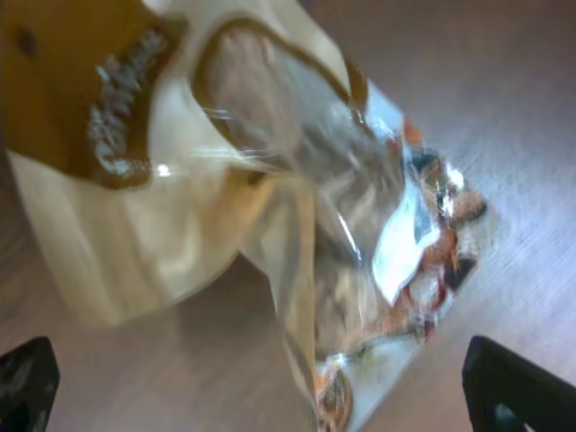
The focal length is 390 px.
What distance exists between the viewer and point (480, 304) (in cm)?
22.5

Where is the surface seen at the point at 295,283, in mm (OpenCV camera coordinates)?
(3, 27, 154)

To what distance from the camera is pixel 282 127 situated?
16.3 cm

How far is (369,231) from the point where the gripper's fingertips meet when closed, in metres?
0.081

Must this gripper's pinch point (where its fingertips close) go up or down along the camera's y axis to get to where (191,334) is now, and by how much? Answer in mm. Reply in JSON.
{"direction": "down", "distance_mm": 27}

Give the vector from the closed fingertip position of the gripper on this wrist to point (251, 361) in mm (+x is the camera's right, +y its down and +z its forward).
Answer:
(-14, 44, 115)

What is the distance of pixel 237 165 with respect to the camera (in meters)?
0.167

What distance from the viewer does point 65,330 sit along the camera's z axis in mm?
186

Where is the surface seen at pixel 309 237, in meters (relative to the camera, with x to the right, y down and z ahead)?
(0.008, 0.008, 0.151)

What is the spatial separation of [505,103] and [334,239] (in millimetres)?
115

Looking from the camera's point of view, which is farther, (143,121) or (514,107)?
(514,107)

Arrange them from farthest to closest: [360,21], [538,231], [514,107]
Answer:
[538,231] → [514,107] → [360,21]

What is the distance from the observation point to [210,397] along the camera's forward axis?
0.211 metres

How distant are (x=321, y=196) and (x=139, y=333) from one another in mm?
118

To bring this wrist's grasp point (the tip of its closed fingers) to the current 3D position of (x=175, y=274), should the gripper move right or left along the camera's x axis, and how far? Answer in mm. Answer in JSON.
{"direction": "left", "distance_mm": 48}

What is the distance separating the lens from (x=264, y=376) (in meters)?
0.214

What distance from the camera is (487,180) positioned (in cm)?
20.4

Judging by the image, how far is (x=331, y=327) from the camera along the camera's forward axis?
0.160 metres

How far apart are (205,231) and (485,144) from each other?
143mm

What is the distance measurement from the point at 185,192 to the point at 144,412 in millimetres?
127

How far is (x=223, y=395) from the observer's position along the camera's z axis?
0.213 m

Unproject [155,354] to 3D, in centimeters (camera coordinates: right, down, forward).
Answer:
(-6.9, 7.2, 19.8)

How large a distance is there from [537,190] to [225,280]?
0.169m

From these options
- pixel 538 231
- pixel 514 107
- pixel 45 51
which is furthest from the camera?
pixel 538 231

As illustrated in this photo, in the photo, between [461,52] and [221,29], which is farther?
[461,52]

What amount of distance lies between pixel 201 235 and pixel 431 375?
16.0 cm

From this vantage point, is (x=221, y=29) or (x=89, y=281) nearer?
(x=221, y=29)
